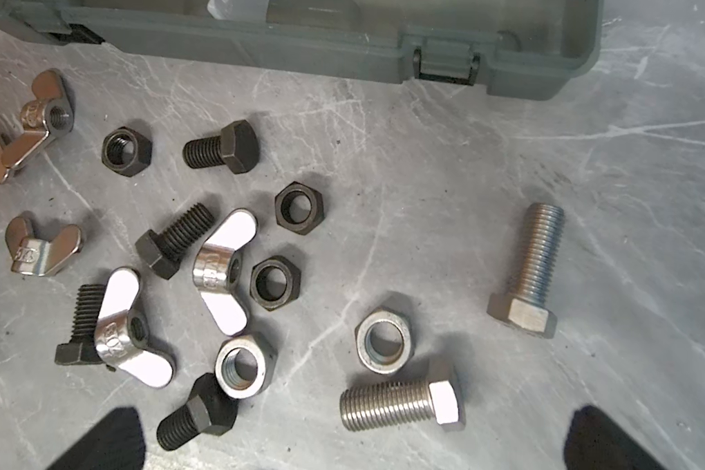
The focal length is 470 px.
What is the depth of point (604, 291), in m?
0.197
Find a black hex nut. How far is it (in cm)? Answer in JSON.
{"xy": [126, 148], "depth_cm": 24.5}
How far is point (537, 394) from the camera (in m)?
0.194
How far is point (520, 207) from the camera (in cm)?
20.9
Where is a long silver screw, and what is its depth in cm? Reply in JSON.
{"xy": [518, 306], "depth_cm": 17.9}
